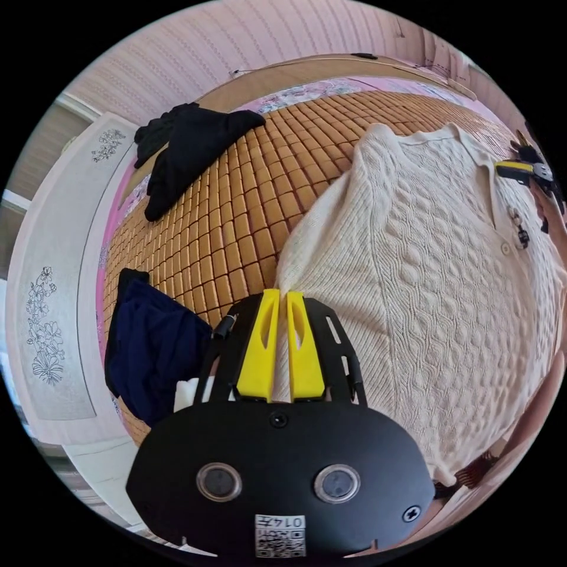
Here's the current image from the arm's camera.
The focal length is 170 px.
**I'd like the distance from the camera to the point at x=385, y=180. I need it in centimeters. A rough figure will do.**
about 15 centimeters

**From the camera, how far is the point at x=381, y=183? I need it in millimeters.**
about 155 millimeters

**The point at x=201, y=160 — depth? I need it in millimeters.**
about 247 millimeters

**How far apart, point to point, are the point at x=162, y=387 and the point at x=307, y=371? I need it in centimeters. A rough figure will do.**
about 25 centimeters

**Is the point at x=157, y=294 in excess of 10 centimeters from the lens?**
yes

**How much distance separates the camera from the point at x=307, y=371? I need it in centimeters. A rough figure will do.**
about 7 centimeters

